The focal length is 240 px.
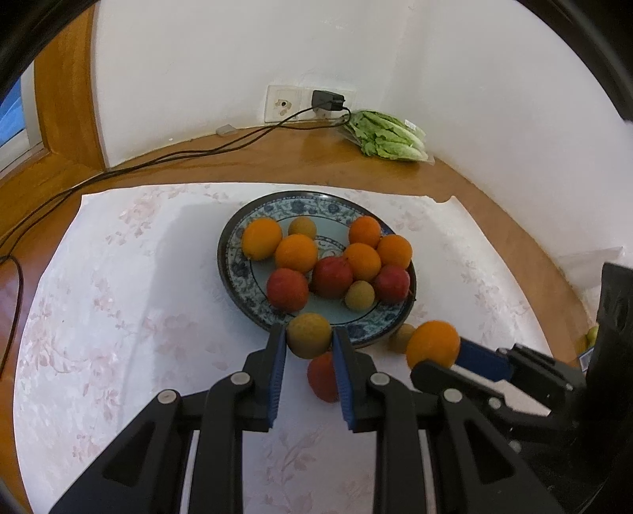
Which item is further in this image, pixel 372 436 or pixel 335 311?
pixel 335 311

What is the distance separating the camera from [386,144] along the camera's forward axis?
1.417 ft

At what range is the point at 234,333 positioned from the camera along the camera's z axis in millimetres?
163

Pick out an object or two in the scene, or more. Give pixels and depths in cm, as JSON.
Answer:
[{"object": "blue-patterned plate", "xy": [253, 288], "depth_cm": 18.2}, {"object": "red apple", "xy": [321, 377], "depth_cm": 13.7}, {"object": "wooden table", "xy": [276, 158], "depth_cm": 35.7}, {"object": "charger", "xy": [328, 100], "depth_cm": 43.2}, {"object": "yellow-brown fruit", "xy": [308, 333], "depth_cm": 11.2}, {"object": "white floral cloth", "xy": [118, 296], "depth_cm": 15.6}]

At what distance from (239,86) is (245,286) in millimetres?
409

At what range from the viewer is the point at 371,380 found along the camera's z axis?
0.251 ft

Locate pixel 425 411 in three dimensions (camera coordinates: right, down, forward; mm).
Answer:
(39, 47, 64)

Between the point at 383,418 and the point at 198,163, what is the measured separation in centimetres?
37.8

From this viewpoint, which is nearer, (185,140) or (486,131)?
(185,140)

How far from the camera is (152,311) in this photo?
157 millimetres

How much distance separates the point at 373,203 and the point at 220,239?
20.5 cm

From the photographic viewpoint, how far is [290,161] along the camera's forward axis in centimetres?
35.8

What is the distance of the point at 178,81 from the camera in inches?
10.62

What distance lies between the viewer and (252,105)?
1.316ft

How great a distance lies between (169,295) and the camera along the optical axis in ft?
0.555

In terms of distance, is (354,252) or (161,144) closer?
(354,252)

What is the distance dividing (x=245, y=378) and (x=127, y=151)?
0.433 metres

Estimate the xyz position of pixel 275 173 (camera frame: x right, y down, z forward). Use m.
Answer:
(-0.045, -0.138, 0.326)
